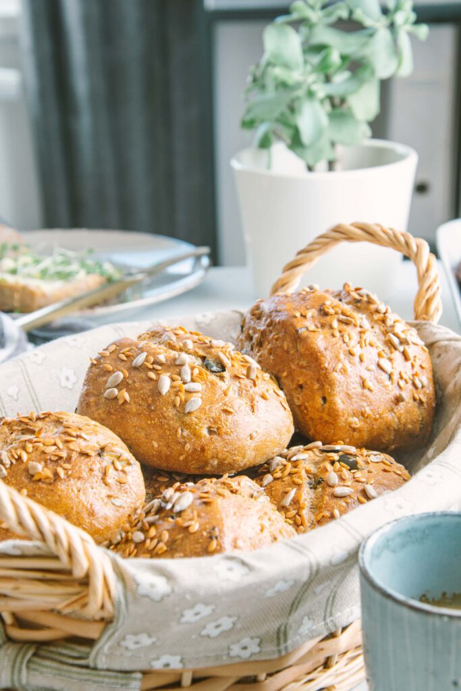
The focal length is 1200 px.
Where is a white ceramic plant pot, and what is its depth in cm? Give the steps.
Position in the image: (322, 207)
Edges: (241, 221), (410, 199)
Span in the image = sqrt((410 - 241)**2 + (221 - 199)**2) = 170 px
Physical span ~ 12.9 cm
Depth = focal length * physical span / span in the image = 1200 * 12.9 / 170 = 91.1 cm
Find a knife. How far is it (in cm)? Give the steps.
Position in the image: (100, 292)
Edges: (19, 325), (208, 248)
Span in the image = sqrt((208 - 19)**2 + (325 - 248)**2) = 204 px
Physical span ~ 15.1 cm
Depth = focal length * physical span / span in the image = 1200 * 15.1 / 204 = 88.8 cm
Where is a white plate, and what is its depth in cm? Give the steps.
Position in the image: (126, 258)
Edges: (21, 233), (200, 282)
Span in the image = sqrt((200 - 21)**2 + (282 - 233)**2) = 186 px
Physical span ~ 16.1 cm
Depth = focal length * physical span / span in the image = 1200 * 16.1 / 186 = 103.9 cm
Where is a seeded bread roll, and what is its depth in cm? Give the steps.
Position in the image: (185, 401)
Edges: (86, 374), (291, 432)
Span in the image = sqrt((291 - 86)**2 + (432 - 374)**2) = 213 px
Physical span ~ 11.3 cm
Depth = focal length * physical span / span in the image = 1200 * 11.3 / 213 = 63.7 cm
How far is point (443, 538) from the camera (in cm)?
54.9
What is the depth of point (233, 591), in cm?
54.2
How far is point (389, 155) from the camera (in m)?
0.95
